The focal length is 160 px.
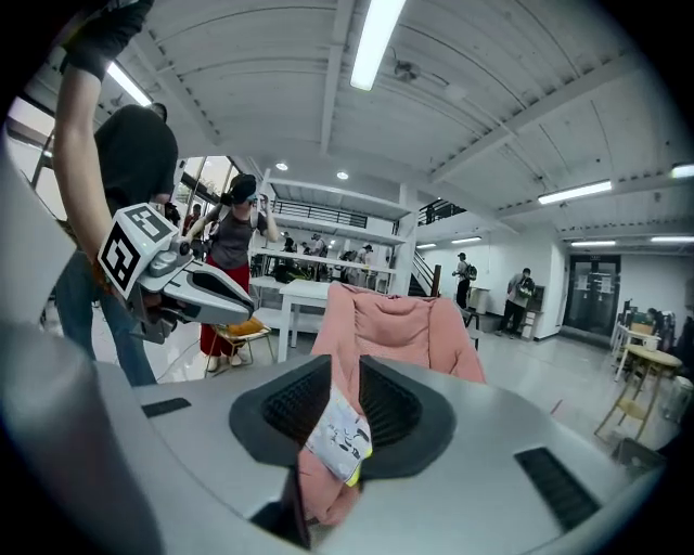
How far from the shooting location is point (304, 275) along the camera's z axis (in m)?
1.936

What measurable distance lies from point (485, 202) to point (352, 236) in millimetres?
3262

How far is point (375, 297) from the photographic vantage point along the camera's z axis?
2.452 feet

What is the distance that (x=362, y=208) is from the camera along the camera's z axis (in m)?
2.295

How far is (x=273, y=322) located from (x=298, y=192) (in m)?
1.764

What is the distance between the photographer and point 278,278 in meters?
1.979

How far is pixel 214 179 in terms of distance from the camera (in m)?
3.556

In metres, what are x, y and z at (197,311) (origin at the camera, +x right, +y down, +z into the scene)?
(-0.159, 0.039, 0.139)

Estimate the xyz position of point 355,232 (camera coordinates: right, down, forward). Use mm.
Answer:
(124, -548, 2029)

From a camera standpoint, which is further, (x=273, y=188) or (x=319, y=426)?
(x=273, y=188)

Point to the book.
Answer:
[337,439]

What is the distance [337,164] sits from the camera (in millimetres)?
2593

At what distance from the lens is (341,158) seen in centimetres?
238.6

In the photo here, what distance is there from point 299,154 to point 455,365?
3.204 m

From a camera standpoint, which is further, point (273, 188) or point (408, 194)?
point (408, 194)

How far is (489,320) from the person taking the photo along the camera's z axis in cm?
310.8

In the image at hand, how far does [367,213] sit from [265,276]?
1787 millimetres

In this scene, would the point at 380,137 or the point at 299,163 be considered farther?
the point at 299,163
